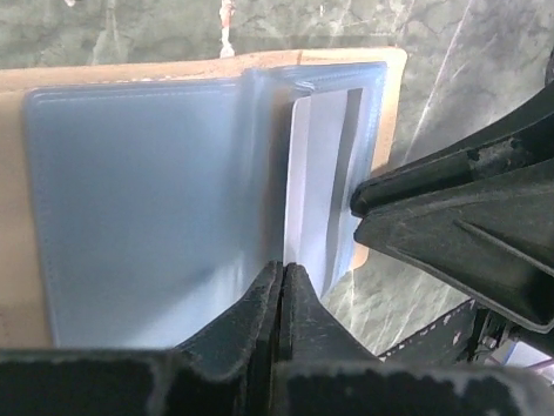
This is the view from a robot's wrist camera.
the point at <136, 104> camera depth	116mm
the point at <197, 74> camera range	135mm
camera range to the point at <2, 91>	106mm
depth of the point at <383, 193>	185mm
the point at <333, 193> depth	168mm
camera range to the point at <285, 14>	151mm
